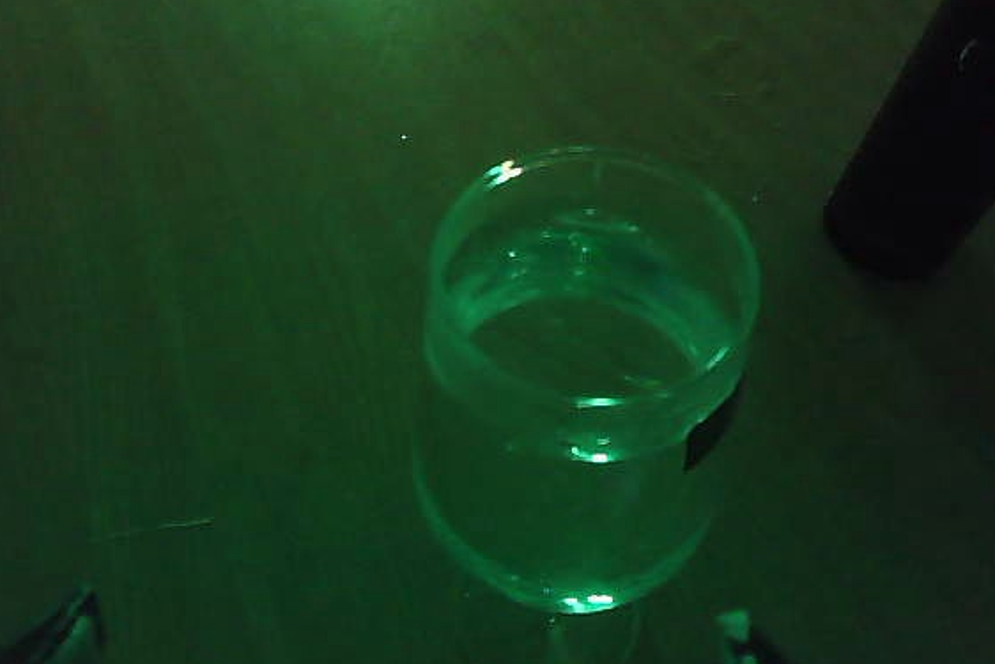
To line the gripper up with the black thermos cup at (951, 137), it needs to move 20.3cm right.
The approach depth from the fingertips to the black thermos cup at (951, 137) is about 27.0cm.
